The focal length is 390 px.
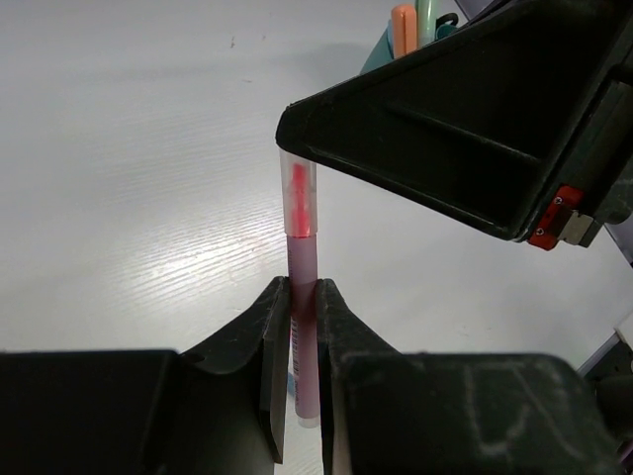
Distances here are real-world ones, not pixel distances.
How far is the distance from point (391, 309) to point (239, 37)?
0.347 metres

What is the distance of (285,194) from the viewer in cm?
13.0

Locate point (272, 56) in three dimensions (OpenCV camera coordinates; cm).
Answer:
(-5.5, -21.7, 44.9)

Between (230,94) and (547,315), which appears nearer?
(230,94)

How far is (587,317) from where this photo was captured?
49.7 cm

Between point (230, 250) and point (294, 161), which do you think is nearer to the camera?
point (294, 161)

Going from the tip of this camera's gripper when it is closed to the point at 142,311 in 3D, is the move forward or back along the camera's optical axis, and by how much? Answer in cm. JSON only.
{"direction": "forward", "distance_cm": 14.6}

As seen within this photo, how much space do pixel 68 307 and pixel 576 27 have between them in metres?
0.321

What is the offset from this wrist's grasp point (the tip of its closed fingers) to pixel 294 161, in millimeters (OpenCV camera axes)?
(-2, -43, -23)

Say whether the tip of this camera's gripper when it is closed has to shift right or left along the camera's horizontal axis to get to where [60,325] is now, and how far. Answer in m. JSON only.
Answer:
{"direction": "left", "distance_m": 0.177}

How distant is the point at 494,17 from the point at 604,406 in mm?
472

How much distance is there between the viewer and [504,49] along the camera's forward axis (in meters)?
0.105

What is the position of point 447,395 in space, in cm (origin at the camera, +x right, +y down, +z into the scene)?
(1.1, 1.2, 3.2)

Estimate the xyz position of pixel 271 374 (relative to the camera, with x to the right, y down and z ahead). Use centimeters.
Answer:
(-1.0, 2.8, 8.2)

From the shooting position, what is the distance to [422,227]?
1.448 feet

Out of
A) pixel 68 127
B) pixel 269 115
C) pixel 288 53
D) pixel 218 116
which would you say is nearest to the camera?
pixel 68 127

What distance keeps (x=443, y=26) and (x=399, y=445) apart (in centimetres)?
44.3

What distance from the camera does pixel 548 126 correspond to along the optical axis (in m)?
0.108

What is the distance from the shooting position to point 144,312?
29.5cm

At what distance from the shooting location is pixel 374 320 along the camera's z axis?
0.372 m

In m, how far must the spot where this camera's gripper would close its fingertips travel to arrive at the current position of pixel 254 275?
0.199

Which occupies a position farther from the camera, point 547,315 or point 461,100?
point 547,315

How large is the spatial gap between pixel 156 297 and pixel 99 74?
0.218 m

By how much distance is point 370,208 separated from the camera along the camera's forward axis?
0.422 m

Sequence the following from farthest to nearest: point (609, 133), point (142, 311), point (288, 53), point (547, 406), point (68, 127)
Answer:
point (288, 53)
point (68, 127)
point (142, 311)
point (609, 133)
point (547, 406)

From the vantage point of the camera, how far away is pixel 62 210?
299 millimetres

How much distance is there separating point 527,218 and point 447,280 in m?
0.326
